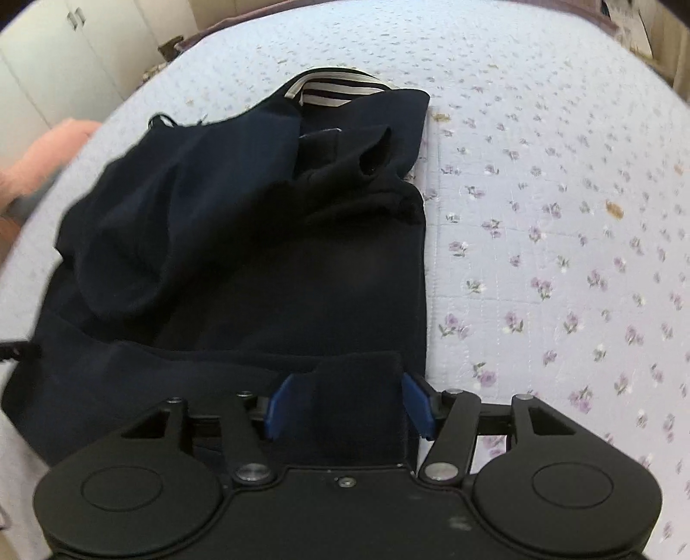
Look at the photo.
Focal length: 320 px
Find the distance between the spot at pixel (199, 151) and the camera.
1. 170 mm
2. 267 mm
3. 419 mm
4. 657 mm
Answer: 2.
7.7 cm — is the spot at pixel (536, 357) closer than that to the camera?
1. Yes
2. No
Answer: 2.
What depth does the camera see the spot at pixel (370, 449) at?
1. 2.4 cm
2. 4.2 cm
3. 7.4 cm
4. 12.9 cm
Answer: 4.
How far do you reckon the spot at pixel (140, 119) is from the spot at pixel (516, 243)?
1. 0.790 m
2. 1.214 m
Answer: 1.
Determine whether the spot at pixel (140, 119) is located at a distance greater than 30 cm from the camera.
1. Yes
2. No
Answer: 1.
